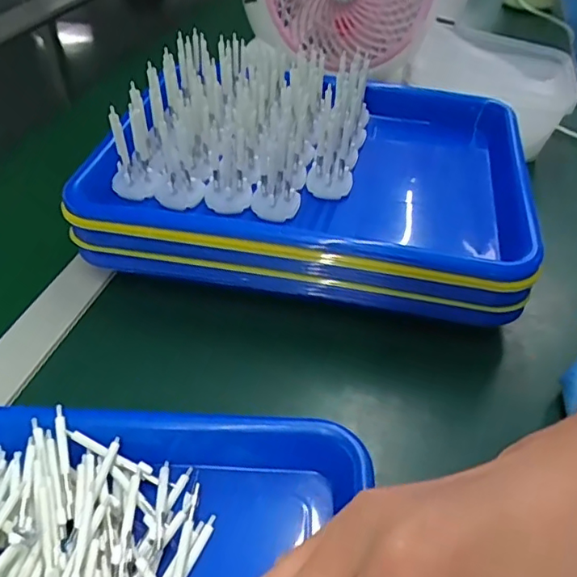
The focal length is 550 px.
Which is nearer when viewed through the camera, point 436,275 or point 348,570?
point 348,570

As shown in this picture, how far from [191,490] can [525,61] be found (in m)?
0.471

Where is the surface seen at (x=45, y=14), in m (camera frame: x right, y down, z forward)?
(-0.522, -0.589, 1.185)

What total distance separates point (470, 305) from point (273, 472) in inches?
6.43

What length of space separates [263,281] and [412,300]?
0.101 m

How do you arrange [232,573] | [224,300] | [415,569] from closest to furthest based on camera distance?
[415,569], [232,573], [224,300]

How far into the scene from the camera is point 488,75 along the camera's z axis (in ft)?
1.668

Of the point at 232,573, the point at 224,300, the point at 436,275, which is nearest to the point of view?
the point at 232,573

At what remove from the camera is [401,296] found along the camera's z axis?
1.192ft

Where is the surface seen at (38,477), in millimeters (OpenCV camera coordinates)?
(-126, 95, 279)

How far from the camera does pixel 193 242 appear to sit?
0.368 metres

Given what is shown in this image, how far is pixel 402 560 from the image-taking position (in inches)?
6.31

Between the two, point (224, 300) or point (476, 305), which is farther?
point (224, 300)

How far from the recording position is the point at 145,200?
411 mm

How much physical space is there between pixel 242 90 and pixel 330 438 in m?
0.274

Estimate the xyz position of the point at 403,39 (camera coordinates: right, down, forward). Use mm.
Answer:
(115, -249, 550)

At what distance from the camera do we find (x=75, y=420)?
0.303 metres

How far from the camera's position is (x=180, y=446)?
311 millimetres

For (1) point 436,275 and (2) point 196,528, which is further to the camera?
(1) point 436,275

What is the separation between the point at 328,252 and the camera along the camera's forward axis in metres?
0.354

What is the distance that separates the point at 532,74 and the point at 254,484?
0.449 m

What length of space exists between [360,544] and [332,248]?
0.668 feet

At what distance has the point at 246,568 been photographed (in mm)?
272
